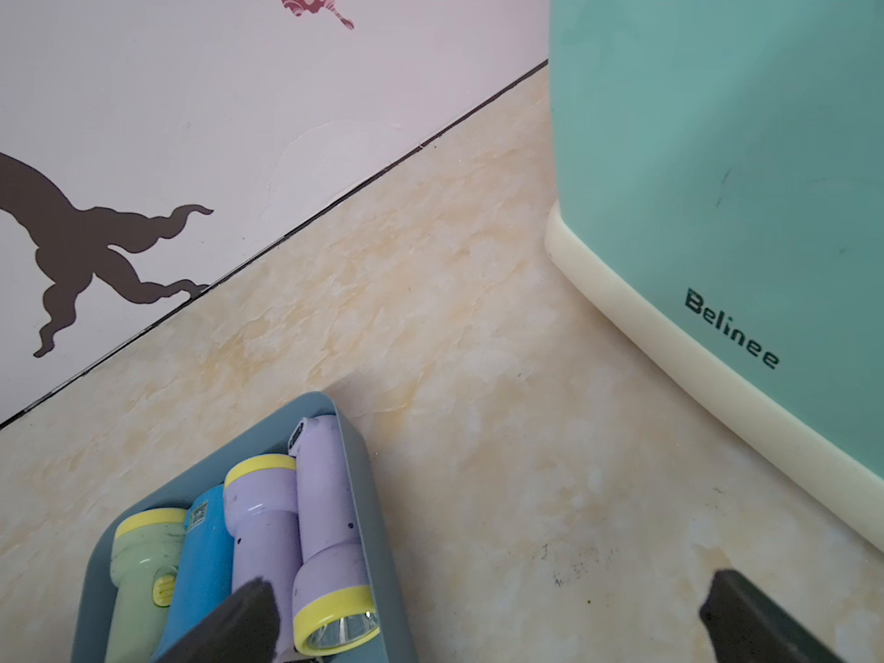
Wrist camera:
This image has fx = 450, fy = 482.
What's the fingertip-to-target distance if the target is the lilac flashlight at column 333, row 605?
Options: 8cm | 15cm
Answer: 15cm
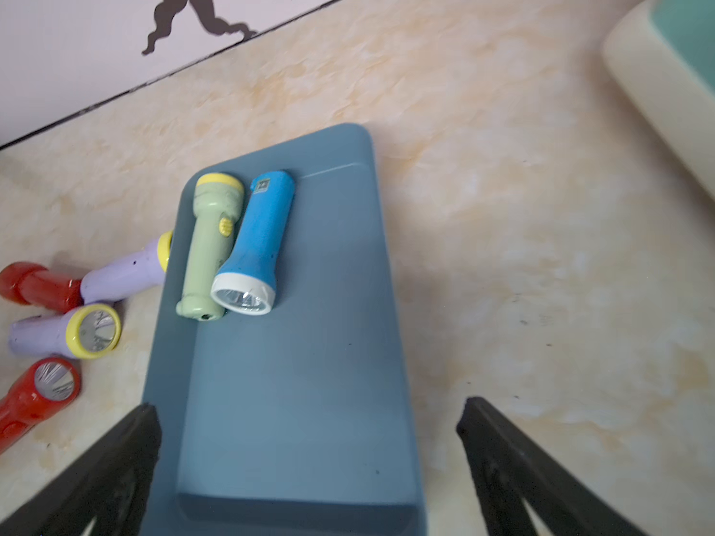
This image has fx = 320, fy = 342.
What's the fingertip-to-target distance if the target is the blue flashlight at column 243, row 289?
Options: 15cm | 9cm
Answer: 15cm
